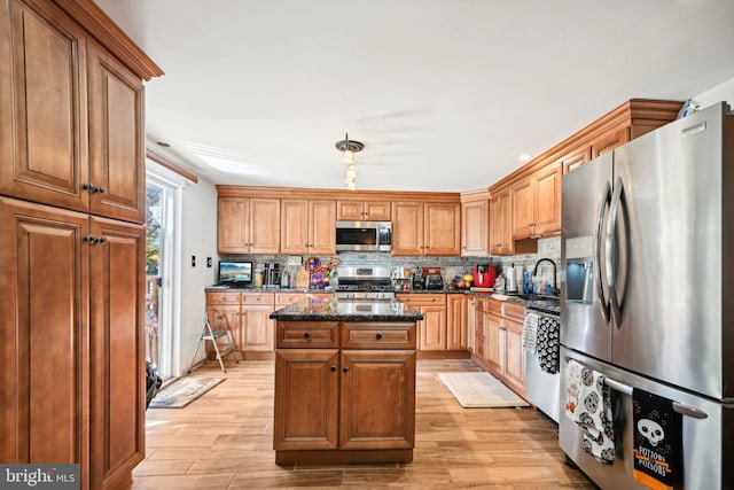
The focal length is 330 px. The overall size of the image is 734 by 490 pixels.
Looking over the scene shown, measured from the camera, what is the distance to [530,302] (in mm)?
2957

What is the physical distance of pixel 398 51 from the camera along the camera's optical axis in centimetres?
160

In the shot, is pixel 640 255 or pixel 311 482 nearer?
pixel 640 255

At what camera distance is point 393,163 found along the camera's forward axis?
3.37m

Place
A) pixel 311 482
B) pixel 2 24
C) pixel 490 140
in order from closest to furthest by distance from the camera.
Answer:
pixel 2 24 → pixel 311 482 → pixel 490 140

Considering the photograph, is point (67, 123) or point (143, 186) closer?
point (67, 123)

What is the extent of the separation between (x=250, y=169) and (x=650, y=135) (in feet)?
11.1

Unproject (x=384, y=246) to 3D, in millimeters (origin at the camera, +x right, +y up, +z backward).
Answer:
(252, -16, -4680)

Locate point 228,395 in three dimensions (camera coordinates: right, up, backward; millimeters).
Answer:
(-1303, -1417, -3115)

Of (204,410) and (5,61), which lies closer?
(5,61)

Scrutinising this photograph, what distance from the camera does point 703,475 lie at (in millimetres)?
1257

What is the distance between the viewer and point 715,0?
1277 mm

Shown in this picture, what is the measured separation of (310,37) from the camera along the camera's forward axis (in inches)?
59.8

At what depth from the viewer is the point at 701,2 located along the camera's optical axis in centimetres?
129

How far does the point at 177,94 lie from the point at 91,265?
3.93ft

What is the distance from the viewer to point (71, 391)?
1338 millimetres

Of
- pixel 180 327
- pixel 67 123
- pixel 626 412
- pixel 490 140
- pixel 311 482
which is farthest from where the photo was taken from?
pixel 180 327

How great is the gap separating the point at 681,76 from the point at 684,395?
64.2 inches

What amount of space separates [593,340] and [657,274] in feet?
1.77

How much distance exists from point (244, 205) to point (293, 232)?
0.75m

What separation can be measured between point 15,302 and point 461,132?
263 centimetres

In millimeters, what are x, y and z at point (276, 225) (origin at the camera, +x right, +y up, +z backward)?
(-1253, 271, -4598)

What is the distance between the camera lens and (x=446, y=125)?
2.44m
